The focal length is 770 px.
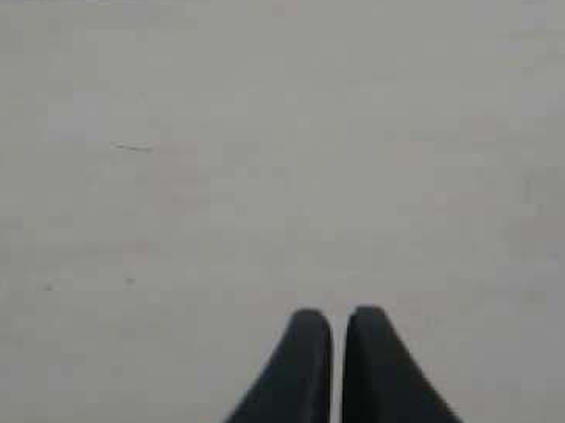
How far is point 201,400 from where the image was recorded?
0.332 meters

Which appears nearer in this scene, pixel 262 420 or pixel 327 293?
pixel 262 420

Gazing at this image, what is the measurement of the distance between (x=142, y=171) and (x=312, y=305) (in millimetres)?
155

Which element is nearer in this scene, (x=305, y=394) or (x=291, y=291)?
(x=305, y=394)

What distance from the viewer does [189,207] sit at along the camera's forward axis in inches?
17.19

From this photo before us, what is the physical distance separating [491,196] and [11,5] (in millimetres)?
471

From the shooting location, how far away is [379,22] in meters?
0.607

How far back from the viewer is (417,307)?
36.1 cm

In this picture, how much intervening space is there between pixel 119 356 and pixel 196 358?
0.035 m

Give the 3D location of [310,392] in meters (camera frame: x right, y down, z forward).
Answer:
(0.003, 0.021, 0.092)

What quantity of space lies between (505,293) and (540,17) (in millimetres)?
315

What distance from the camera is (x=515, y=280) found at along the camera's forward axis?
1.212ft

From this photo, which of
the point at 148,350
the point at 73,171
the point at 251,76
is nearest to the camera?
the point at 148,350

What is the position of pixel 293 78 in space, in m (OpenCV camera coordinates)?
(0.008, -0.095, 0.544)

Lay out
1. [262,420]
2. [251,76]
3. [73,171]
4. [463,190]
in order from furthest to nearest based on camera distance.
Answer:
[251,76]
[73,171]
[463,190]
[262,420]

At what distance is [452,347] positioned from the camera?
0.341 meters

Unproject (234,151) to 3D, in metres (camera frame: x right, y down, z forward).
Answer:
(-0.030, -0.037, 0.478)

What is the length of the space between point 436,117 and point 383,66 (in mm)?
79

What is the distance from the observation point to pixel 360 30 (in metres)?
0.600

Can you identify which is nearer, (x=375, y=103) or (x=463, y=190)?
(x=463, y=190)

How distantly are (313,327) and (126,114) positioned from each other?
0.433 m

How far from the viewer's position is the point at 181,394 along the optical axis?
336mm

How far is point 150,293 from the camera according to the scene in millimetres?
386
